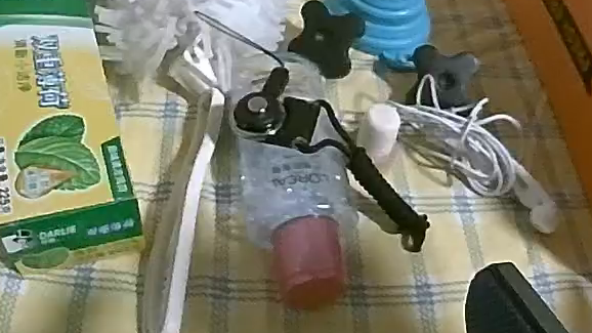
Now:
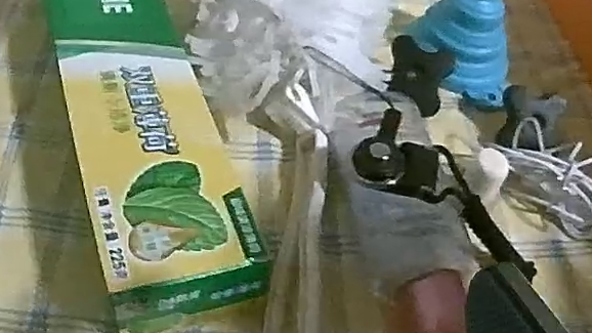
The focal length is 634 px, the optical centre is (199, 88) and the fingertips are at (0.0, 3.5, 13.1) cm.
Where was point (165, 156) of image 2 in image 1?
[57, 110]
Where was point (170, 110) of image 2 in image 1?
[68, 71]
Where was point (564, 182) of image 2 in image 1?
[463, 138]
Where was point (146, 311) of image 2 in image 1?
[32, 244]
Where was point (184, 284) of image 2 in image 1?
[59, 218]
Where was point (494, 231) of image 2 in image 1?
[381, 183]
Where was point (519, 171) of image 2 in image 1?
[422, 127]
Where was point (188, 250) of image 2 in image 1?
[64, 189]
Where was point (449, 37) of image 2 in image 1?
[361, 0]
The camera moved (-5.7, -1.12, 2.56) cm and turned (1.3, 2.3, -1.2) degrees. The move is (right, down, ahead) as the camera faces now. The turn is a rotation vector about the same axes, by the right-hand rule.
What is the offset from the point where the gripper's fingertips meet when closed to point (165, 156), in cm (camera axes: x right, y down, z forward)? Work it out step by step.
Same point in image 1: (57, 110)
Lens distortion: small
Corrected for the turn = (57, 110) rotated by (-1.3, -2.3, 1.2) degrees = (29, 121)
Shift in x = 29 - 165 = -136 px
Pixels from centre = 29 - 199 = -170 px
Depth = (focal length * move right - pixels from centre * move ahead) / shift = (634 * (-5.7) - (-170) * 2.56) / (-136) = (-3613.8 - (-435.2)) / (-136) = -3178.6 / (-136) = 23.4 cm
Right of the camera = (x - centre x) * depth / focal length = (165 - 199) * 23.4 / 634 = -1.3 cm
Down from the camera = (y - centre y) * depth / focal length = (156 - 88) * 23.4 / 634 = 2.5 cm
From the fingertips = (right, down, depth) - fingertips = (-1.3, 2.5, 23.4) - (0.0, 3.5, 13.1) = (-1.3, -1.0, 10.3) cm
Between the fingers? no
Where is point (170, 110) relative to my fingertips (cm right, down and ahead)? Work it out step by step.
Same point in image 1: (68, 71)
Lens distortion: small
Corrected for the turn = (68, 71) rotated by (-1.3, -2.3, 1.2) degrees = (42, 82)
Shift in x = 42 - 170 = -128 px
Pixels from centre = 42 - 199 = -157 px
Depth = (focal length * move right - pixels from centre * move ahead) / shift = (634 * (-5.7) - (-157) * 2.56) / (-128) = (-3613.8 - (-401.92)) / (-128) = -3211.88 / (-128) = 25.1 cm
Right of the camera = (x - centre x) * depth / focal length = (170 - 199) * 25.1 / 634 = -1.1 cm
Down from the camera = (y - centre y) * depth / focal length = (110 - 88) * 25.1 / 634 = 0.9 cm
From the fingertips = (right, down, depth) - fingertips = (-1.1, 0.9, 25.1) - (0.0, 3.5, 13.1) = (-1.1, -2.6, 12.0) cm
Between the fingers? no
